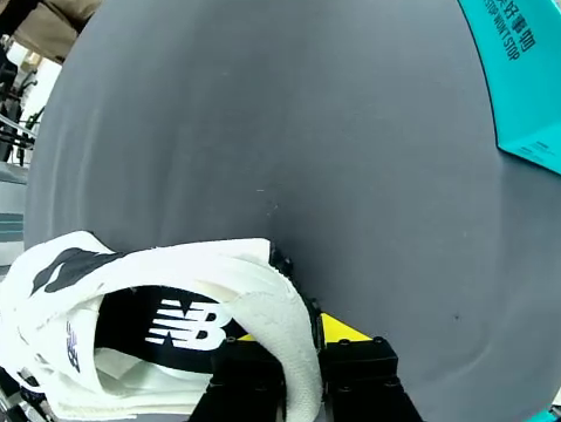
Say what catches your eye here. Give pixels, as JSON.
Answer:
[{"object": "shoe", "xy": [148, 325]}]

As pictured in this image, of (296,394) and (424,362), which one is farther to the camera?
(424,362)

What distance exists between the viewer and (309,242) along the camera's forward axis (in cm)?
18.5

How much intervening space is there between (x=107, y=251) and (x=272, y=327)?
0.712 ft

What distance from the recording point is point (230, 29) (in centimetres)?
20.7

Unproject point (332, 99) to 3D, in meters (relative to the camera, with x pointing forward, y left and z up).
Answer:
(0.188, -0.041, 0.095)

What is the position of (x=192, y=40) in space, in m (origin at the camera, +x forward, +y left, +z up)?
(0.212, 0.102, 0.188)

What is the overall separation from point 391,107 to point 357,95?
31 mm

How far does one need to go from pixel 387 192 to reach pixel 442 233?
6.0cm

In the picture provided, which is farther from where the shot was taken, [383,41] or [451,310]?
[383,41]

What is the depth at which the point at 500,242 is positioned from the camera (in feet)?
0.53

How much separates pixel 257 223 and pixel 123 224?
138 millimetres

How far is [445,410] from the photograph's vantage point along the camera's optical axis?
0.511 ft

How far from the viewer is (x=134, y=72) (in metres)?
0.22

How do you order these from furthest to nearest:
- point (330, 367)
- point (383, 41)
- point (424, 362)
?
point (383, 41)
point (424, 362)
point (330, 367)

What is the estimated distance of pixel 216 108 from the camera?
0.657 feet

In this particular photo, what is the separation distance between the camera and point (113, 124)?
21.7 centimetres

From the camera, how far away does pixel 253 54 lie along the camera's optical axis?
20.0cm
